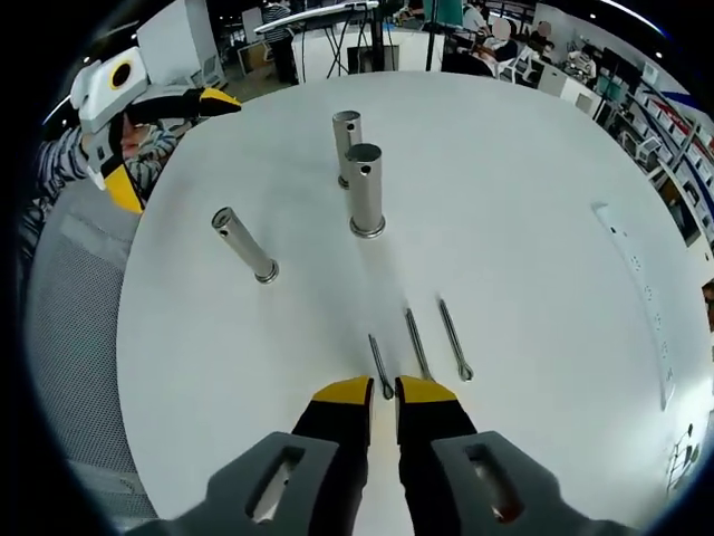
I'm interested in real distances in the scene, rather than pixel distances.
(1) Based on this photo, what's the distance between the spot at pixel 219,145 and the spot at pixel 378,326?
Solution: 13.1 inches.
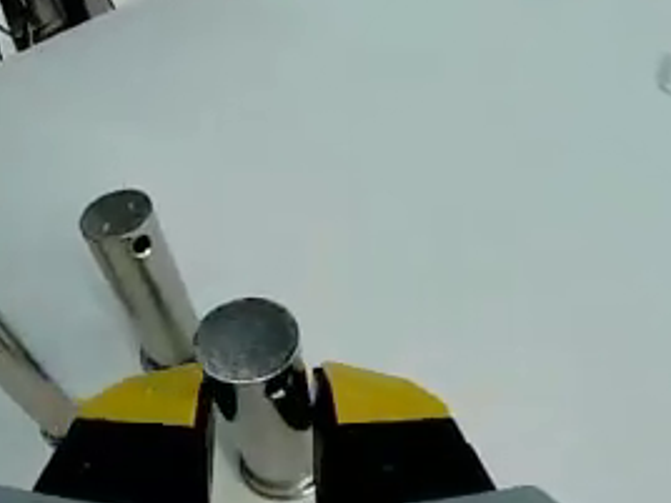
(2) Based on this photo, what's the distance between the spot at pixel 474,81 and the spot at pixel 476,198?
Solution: 3.9 inches.
